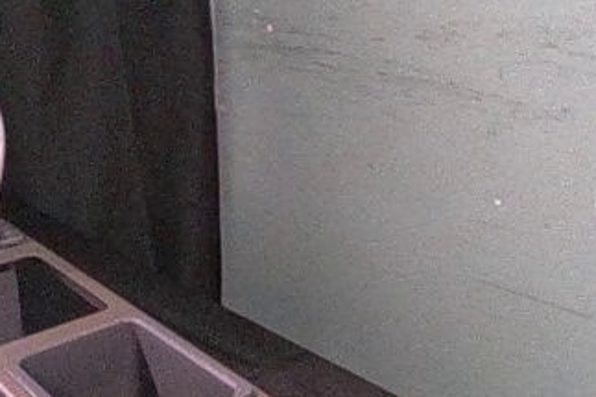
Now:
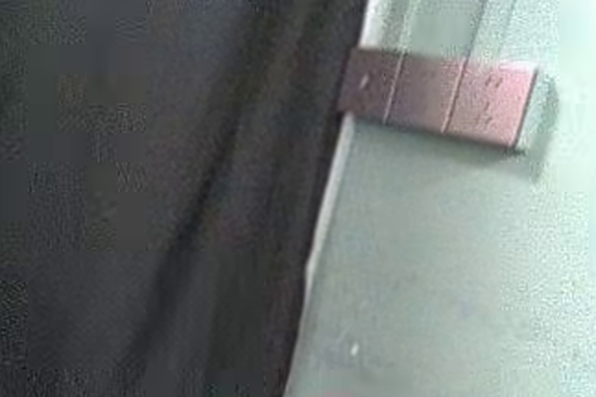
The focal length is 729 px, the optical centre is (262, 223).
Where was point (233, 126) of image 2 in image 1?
out of view
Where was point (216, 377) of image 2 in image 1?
[141, 97]
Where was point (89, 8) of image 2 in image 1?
out of view
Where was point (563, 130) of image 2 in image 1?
out of view
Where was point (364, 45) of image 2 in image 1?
out of view
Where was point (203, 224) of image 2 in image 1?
out of view
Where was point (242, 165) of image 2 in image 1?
out of view
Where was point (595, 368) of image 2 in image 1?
out of view
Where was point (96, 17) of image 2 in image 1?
out of view
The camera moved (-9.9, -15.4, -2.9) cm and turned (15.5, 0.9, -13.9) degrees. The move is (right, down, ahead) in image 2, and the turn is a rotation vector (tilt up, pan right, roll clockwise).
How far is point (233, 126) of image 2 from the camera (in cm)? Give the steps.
In image 1: out of view, so can't triangulate
Depth ~ 93.8 cm
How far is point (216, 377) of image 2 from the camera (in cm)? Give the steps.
In image 1: (141, 97)
Lens distortion: small
Without the rotation = (141, 97) rotated by (-15.5, -0.9, 13.9) degrees = (141, 267)
Shift in y = 267 - 377 = -110 px
Pixels from centre = 267 - 223 = 44 px
Depth = (focal length * move down - pixels from centre * move ahead) / shift = (729 * (-15.4) - 44 * (-2.9)) / (-110) = (-11226.6 - (-127.6)) / (-110) = -11099 / (-110) = 100.9 cm
